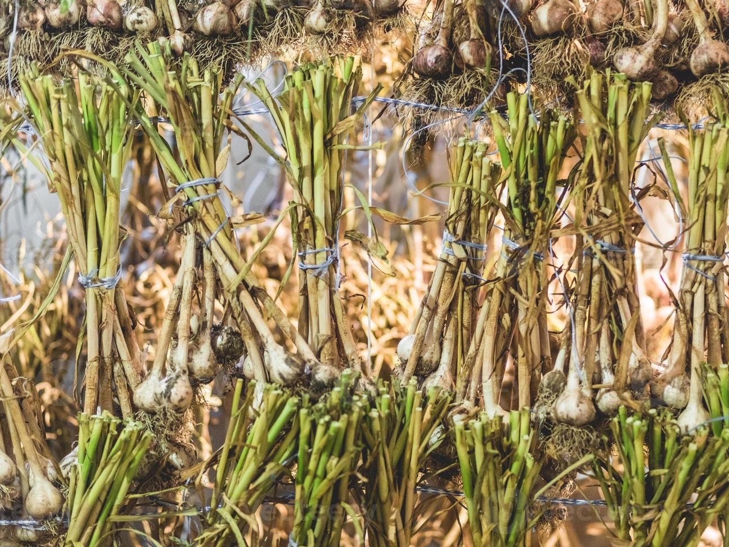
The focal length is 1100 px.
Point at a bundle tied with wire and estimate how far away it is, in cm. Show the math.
Location: (601, 262)
Endpoints: (568, 453), (618, 74)
Size in pixels = √((618 − 568)² + (453 − 74)²) = 382 px
True size ≈ 41.7 cm
Distance = focal length × true size ÷ size in pixels = 1100 × 41.7 ÷ 382 = 120.1 cm
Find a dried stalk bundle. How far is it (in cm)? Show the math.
Location: (208, 228)
Endpoints: (161, 45), (250, 379)
Size in pixels = √((250 − 161)² + (379 − 45)²) = 346 px
True size ≈ 38.3 cm
Distance = focal length × true size ÷ size in pixels = 1100 × 38.3 ÷ 346 = 121.8 cm
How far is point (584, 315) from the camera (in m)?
1.22
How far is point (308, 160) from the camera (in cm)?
121.6
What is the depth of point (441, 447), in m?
1.21
